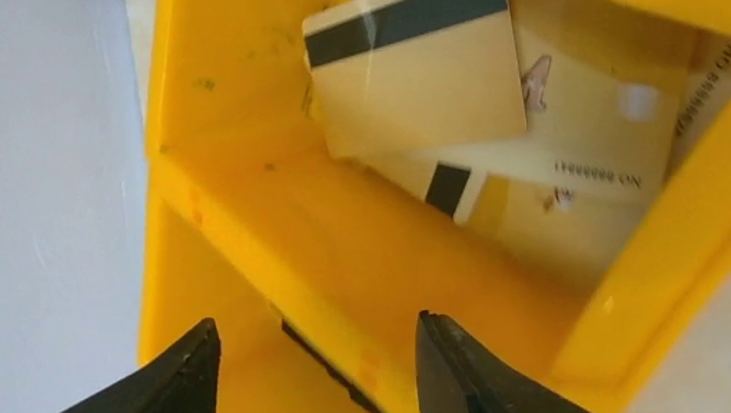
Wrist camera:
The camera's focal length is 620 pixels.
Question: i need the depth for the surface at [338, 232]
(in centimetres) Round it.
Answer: Maybe 21 cm.

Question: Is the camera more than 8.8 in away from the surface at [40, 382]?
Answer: Yes

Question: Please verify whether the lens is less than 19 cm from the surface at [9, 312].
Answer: No

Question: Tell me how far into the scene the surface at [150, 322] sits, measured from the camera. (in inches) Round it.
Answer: Around 11 in.

